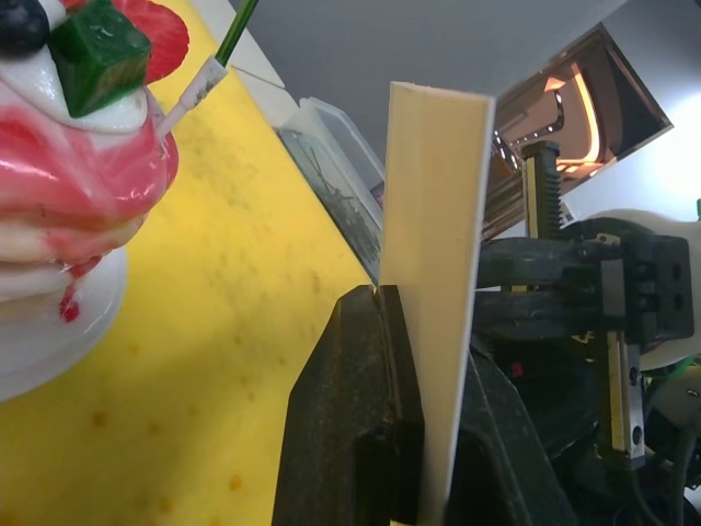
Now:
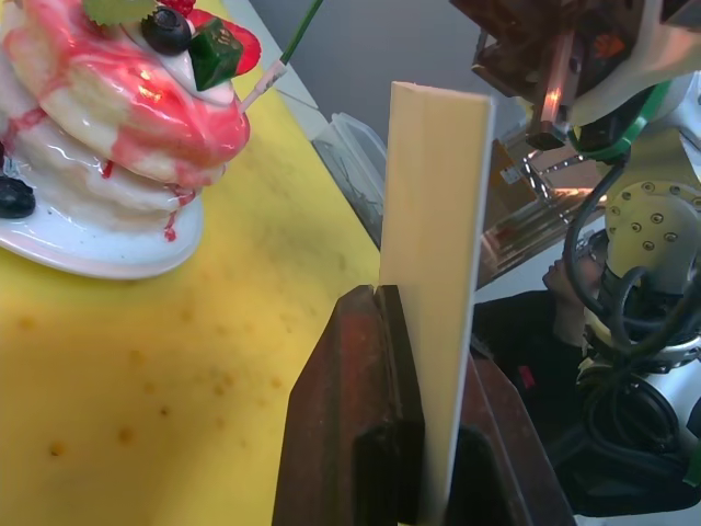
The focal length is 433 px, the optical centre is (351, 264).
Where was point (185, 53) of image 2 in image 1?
[42, 53]
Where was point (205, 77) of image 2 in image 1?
[82, 94]
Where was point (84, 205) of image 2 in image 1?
out of view
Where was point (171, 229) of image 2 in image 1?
[71, 302]
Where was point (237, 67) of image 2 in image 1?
[145, 72]
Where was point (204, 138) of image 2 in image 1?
[89, 195]
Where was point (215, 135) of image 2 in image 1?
[110, 185]
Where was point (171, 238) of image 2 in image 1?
[72, 315]
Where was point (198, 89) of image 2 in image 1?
[73, 114]
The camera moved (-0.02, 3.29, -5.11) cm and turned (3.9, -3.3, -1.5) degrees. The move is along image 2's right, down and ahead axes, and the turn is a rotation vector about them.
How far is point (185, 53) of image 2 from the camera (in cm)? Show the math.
Match in image 1: (42, 53)
Lens distortion: small
Without the rotation = (42, 53) rotated by (-3.9, 3.3, 1.5) degrees = (91, 88)
Parallax in x = 91 - 185 = -94 px
Pixels from centre = 91 - 351 = -260 px
Depth = (focal length × move right - pixels from centre × move ahead) / parallax = (433 × (-0.02) - (-260) × (-5.11)) / (-94) = (-8.66 - 1328.6) / (-94) = -1337.26 / (-94) = 14.2 cm
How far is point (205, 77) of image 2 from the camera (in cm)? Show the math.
Match in image 1: (82, 94)
Lens distortion: small
Without the rotation = (82, 94) rotated by (-3.9, 3.3, 1.5) degrees = (125, 126)
Parallax in x = 125 - 205 = -80 px
Pixels from centre = 125 - 351 = -226 px
Depth = (focal length × move right - pixels from centre × move ahead) / parallax = (433 × (-0.02) - (-226) × (-5.11)) / (-80) = (-8.66 - 1154.86) / (-80) = -1163.52 / (-80) = 14.5 cm
